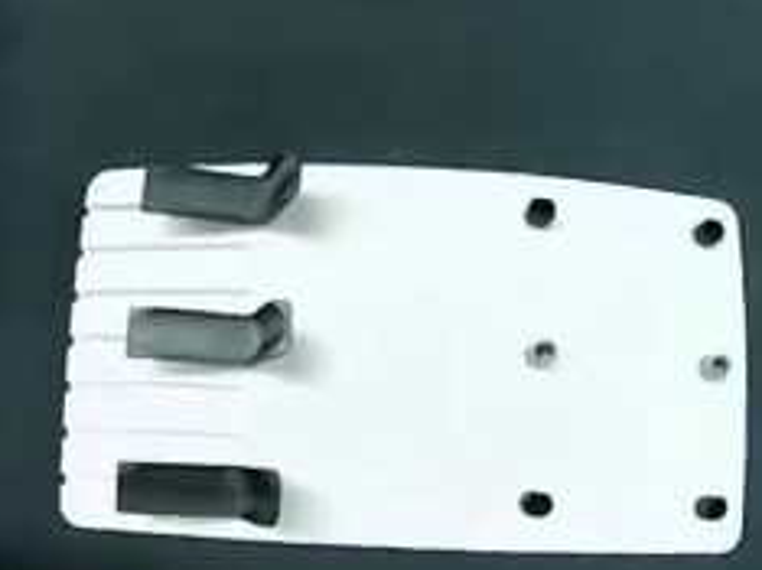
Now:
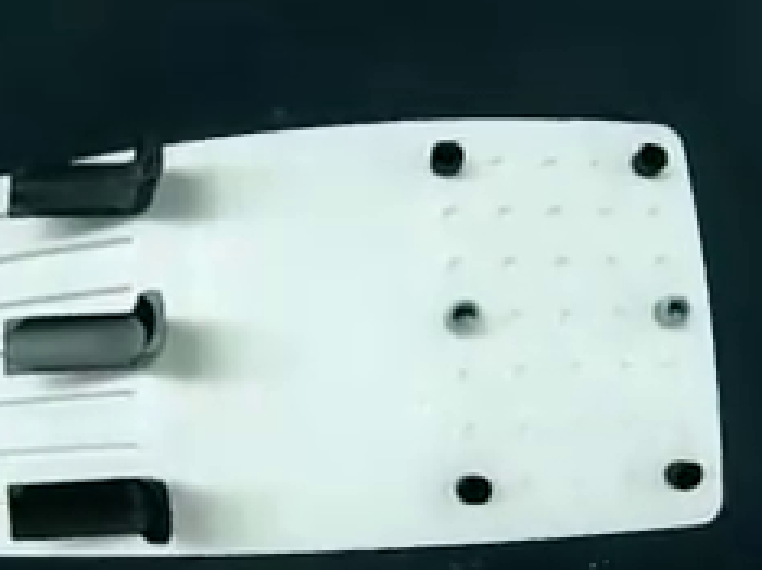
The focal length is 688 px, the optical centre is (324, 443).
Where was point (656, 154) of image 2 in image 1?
[714, 228]
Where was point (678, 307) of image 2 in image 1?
[720, 364]
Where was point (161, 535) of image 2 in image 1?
[265, 520]
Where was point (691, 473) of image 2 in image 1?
[717, 507]
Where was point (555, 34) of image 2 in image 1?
[637, 107]
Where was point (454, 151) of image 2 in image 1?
[548, 206]
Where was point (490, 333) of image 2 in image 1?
[562, 370]
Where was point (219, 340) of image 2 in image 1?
[322, 348]
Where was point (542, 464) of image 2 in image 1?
[595, 487]
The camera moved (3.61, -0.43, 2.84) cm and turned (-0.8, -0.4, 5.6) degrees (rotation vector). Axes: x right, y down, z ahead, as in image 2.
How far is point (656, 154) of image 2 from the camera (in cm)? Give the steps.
In image 1: (714, 228)
Lens distortion: too large to triangulate
Estimated depth ≈ 22.3 cm
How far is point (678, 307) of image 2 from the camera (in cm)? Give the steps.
In image 1: (720, 364)
Lens distortion: too large to triangulate
Estimated depth ≈ 22.4 cm
